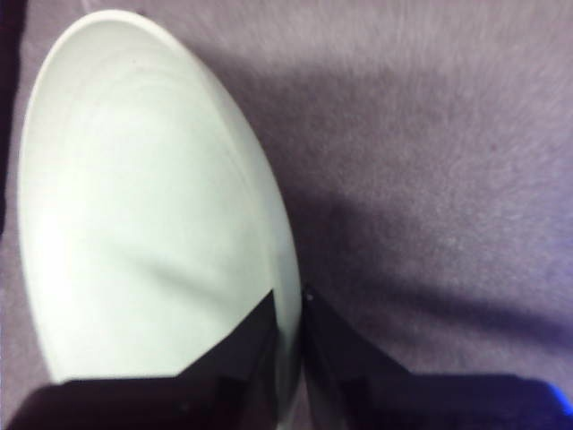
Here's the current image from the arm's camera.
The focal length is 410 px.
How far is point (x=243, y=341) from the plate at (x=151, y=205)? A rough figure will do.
127mm
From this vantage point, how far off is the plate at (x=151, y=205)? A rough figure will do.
200mm
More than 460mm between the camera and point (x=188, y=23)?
no
